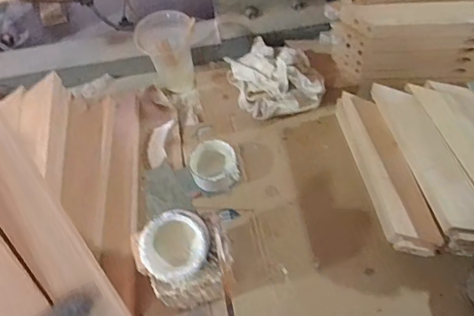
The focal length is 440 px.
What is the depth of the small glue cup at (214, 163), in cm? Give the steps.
Edge pixels: (214, 139), (214, 193)
Actual size ≈ 9.9 cm
Apparent size = 193 - 139 = 54 px
Distance = focal length · actual size / apparent size = 440 · 9.9 / 54 = 80.7 cm
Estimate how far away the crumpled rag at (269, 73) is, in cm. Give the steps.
Edge pixels: (228, 78), (323, 79)
Actual size ≈ 18.7 cm
Apparent size = √((323 - 228)² + (79 - 78)²) = 95 px
Distance = focal length · actual size / apparent size = 440 · 18.7 / 95 = 86.6 cm
